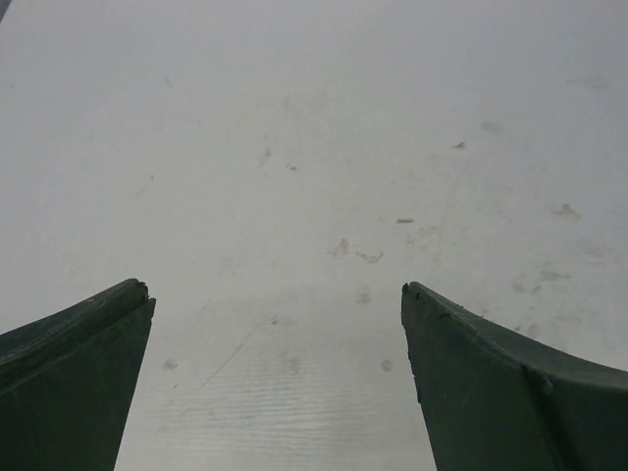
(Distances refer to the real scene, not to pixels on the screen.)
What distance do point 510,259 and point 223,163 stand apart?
231 millimetres

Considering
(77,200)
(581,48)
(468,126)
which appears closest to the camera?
(77,200)

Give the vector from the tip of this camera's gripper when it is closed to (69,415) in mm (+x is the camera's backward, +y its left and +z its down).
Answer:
(58, 40, 22)

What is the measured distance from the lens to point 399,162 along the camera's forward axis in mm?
352

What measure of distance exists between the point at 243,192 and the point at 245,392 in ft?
0.494

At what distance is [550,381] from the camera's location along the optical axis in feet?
0.223

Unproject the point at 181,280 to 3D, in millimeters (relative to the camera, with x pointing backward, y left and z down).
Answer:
(-292, 93, 31)

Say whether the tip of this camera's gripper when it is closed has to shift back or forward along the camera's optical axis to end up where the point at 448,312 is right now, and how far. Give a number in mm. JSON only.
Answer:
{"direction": "back", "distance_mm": 39}

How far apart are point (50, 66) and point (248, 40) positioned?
0.650 ft

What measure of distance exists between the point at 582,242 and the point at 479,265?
0.081m

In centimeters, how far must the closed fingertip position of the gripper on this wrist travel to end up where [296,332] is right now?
13.6

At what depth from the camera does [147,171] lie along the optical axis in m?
0.341

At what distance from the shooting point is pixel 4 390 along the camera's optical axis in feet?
0.229

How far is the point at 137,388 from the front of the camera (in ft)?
0.836

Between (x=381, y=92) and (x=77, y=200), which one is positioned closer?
(x=77, y=200)

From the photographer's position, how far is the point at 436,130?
37.2cm

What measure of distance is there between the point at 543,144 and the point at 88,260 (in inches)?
14.73

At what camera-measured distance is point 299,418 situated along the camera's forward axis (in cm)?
25.0

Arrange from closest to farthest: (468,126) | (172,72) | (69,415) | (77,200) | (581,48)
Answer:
(69,415), (77,200), (468,126), (172,72), (581,48)

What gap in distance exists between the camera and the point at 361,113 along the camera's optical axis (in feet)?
1.247

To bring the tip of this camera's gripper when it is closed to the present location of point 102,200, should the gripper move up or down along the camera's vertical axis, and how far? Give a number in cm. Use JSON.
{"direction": "up", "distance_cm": 4.6}

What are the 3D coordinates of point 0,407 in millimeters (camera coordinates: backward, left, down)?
(-69, 54, 30)

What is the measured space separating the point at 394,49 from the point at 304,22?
0.100m

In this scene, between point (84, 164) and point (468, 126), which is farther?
point (468, 126)

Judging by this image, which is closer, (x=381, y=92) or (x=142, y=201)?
(x=142, y=201)

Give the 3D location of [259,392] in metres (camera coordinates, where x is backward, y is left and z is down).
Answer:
(-0.257, 0.034, 0.096)

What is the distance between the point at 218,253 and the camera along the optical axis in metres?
0.304
